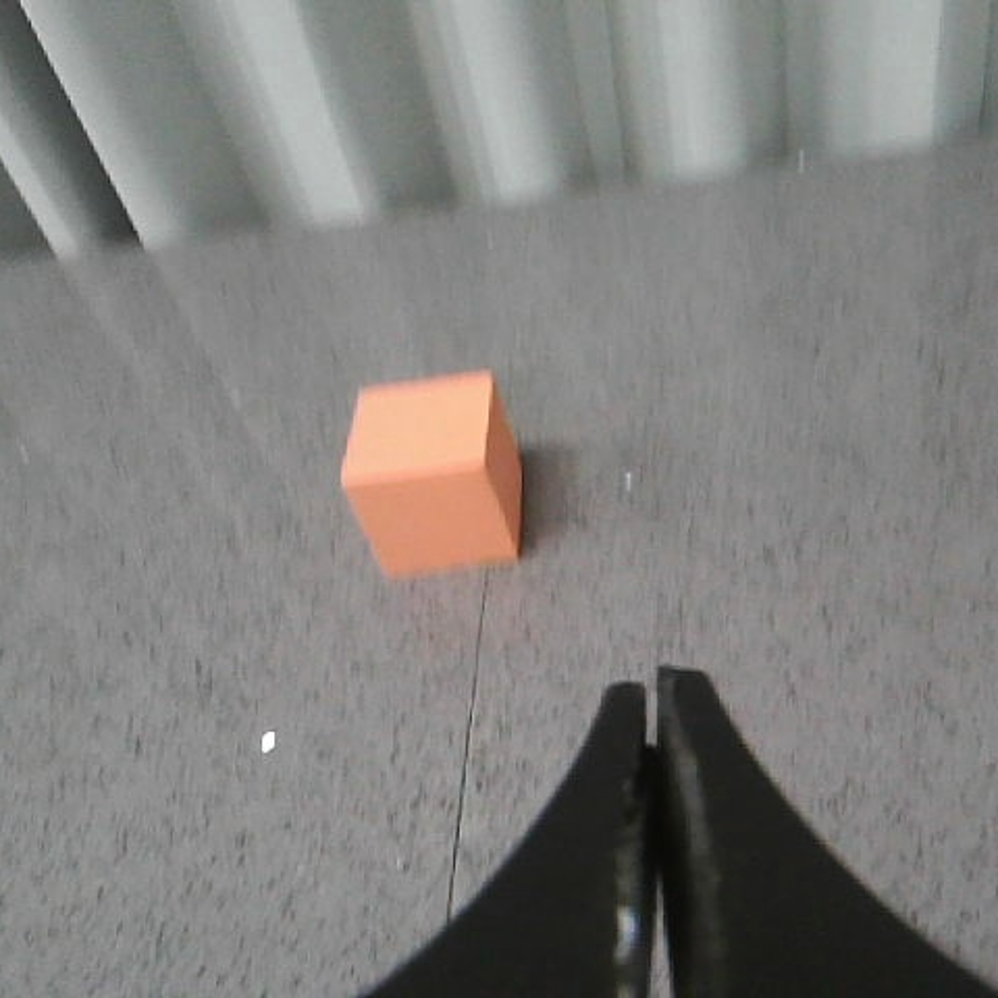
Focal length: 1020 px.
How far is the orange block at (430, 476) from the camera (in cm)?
45.3
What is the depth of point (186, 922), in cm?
35.3
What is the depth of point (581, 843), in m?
0.080
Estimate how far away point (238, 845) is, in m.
0.371
